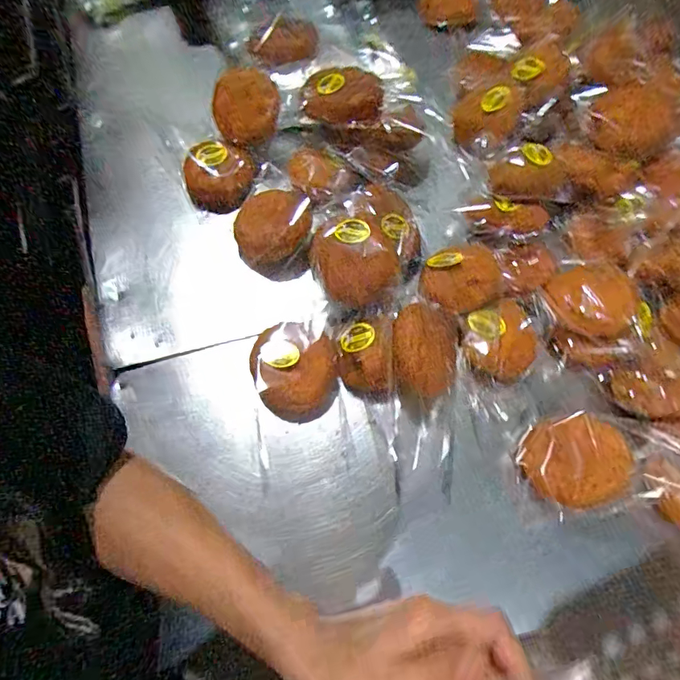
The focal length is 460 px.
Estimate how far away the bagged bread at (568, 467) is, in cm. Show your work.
Edges: (516, 461), (634, 461)
Real size: about 11.9 cm
Size in the image = 634 - 516 = 118 px
Depth = focal length * real size / size in the image = 460 * 11.9 / 118 = 46.4 cm
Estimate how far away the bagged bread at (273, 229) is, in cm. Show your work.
Edges: (273, 189), (273, 280)
Real size: about 11.2 cm
Size in the image = 280 - 189 = 91 px
Depth = focal length * real size / size in the image = 460 * 11.2 / 91 = 56.6 cm
